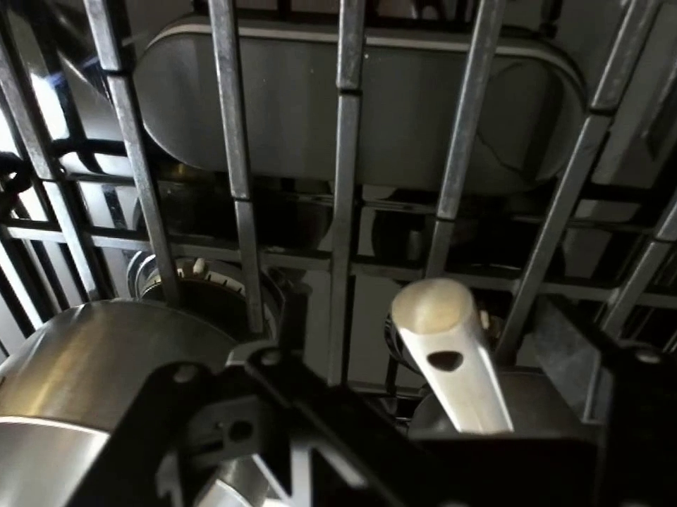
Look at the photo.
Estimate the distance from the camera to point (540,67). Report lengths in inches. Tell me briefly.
About 9.4 inches from the camera.
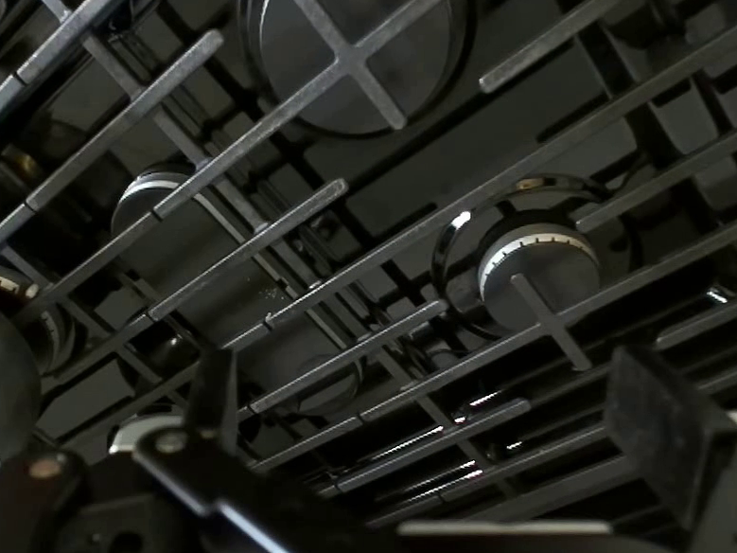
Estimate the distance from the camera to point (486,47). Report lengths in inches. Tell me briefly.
About 15.8 inches from the camera.
